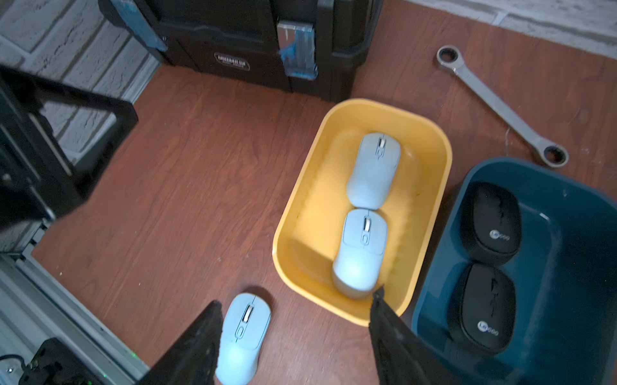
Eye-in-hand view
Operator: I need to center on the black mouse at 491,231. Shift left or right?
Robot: right
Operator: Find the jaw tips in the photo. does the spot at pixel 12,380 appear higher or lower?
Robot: lower
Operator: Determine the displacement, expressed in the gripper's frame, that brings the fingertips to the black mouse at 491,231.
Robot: right 9.1 inches, down 2.8 inches, forward 6.1 inches
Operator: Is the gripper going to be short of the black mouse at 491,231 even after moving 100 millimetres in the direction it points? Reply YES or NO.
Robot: YES
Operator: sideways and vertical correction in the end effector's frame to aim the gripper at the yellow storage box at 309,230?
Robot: right 0.4 inches, down 4.2 inches
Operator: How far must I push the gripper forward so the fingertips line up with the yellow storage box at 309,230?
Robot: 8.0 inches
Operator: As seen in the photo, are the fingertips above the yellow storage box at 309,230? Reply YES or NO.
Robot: NO
